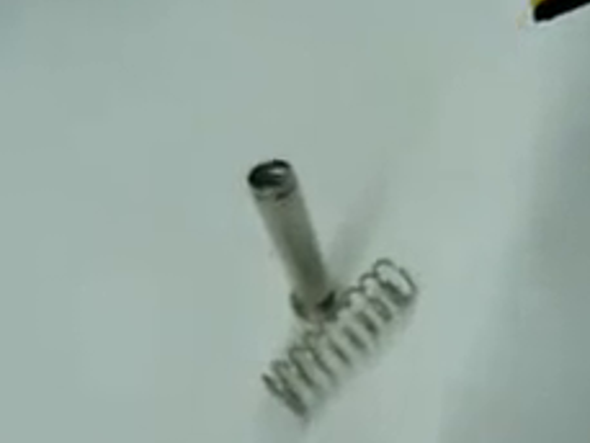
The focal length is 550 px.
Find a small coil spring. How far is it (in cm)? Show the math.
Pixel: (341, 338)
Edge pixels: (278, 399), (406, 272)
Span in the image = √((406 − 278)² + (399 − 272)²) = 180 px
True span ≈ 5.5 cm
Depth = focal length × true span / span in the image = 550 × 5.5 / 180 = 16.8 cm
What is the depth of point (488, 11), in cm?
25.6
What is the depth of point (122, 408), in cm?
16.2
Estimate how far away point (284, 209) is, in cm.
13.0
